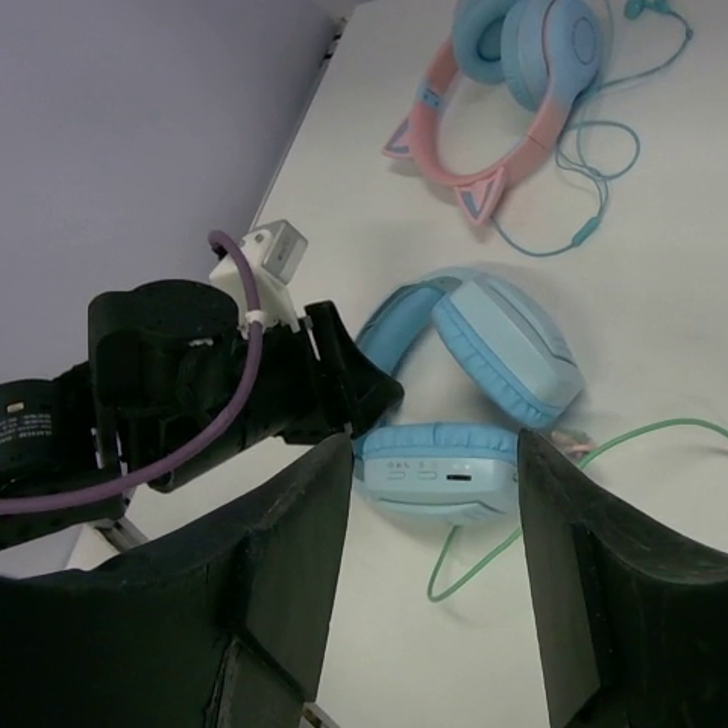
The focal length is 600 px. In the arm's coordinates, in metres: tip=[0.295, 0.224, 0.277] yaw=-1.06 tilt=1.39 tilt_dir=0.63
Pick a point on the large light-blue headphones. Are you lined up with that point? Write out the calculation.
Large light-blue headphones: at (490, 357)
Spot straight below the gripper: (703, 573)
Offset right in the image ≈ -0.077 m
Offset up in the image ≈ 0.120 m
Image right, in the arm's axes = (cos(yaw), sin(yaw)) = (cos(-1.06), sin(-1.06)) = (0.489, -0.872)
Image up, in the arm's axes = (-sin(yaw), cos(yaw)) = (0.872, 0.489)
Move = offset right · image right + offset up · image up = -0.077 · (0.489, -0.872) + 0.120 · (0.872, 0.489) = (0.067, 0.126) m
New position = tip + move = (0.295, 0.224) + (0.067, 0.126) = (0.362, 0.350) m
Distance to move = √(0.067² + 0.126²) = 0.143 m
Lined up (within 0.02 m)? 0.143 ≥ 0.02, so no
